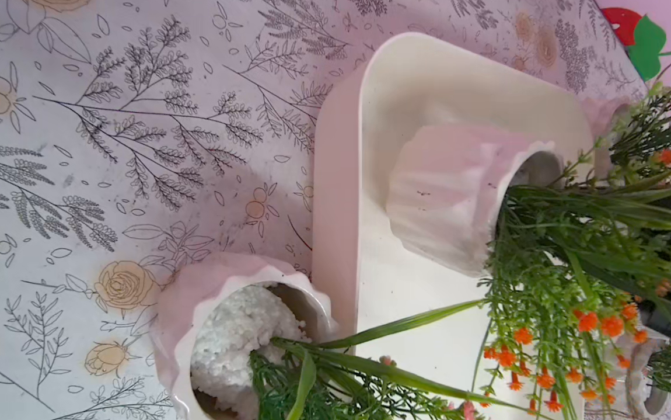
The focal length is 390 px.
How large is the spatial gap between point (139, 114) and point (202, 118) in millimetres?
34

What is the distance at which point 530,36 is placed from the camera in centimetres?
41.5

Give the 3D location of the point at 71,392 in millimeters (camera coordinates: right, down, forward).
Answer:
(-144, 94, 221)

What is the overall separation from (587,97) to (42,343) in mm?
559

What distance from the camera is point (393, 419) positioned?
6.94 inches

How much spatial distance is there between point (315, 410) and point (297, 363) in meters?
0.04

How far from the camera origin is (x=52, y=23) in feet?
0.74

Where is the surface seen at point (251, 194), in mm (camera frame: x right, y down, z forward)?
(-56, -9, 271)

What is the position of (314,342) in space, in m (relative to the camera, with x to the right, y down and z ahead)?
(-0.011, 0.071, 0.221)

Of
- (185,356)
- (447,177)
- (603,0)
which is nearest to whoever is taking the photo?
(185,356)

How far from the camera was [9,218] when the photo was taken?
21.3 centimetres

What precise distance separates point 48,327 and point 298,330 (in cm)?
13.2

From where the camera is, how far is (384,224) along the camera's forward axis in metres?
0.32

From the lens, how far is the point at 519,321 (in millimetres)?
198

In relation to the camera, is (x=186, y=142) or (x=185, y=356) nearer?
(x=185, y=356)

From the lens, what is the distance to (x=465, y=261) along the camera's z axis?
0.23 meters

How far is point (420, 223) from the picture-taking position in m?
0.25

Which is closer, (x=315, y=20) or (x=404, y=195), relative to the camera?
(x=404, y=195)

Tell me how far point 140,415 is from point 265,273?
4.91 inches

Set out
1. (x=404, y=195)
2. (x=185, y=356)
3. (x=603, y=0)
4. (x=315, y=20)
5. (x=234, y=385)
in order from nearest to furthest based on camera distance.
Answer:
(x=185, y=356) < (x=234, y=385) < (x=404, y=195) < (x=315, y=20) < (x=603, y=0)

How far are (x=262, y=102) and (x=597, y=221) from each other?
0.712ft

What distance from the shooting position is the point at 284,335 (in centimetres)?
22.1

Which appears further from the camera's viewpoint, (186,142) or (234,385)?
(186,142)
